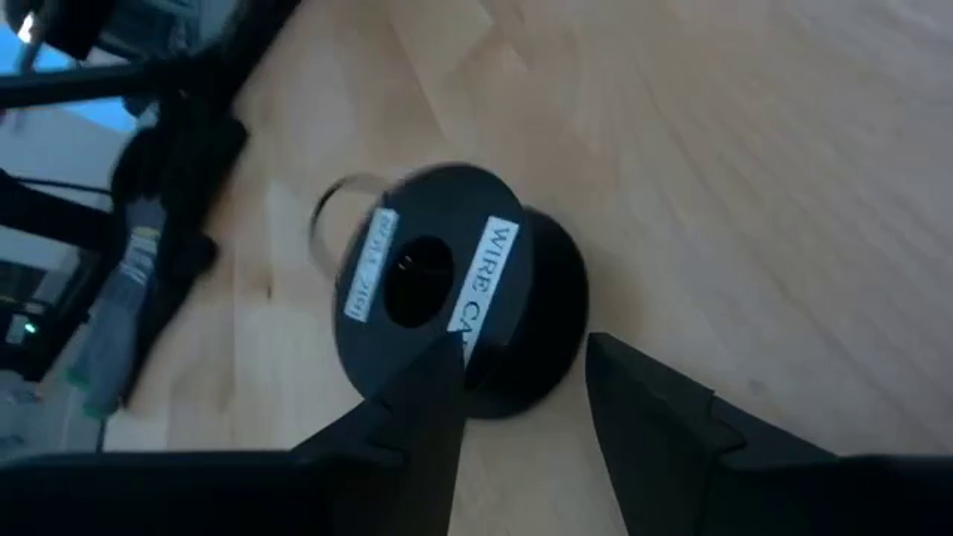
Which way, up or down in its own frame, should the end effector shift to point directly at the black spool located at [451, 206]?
up
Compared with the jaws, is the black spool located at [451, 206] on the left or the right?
left
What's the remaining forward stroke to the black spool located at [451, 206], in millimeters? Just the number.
30
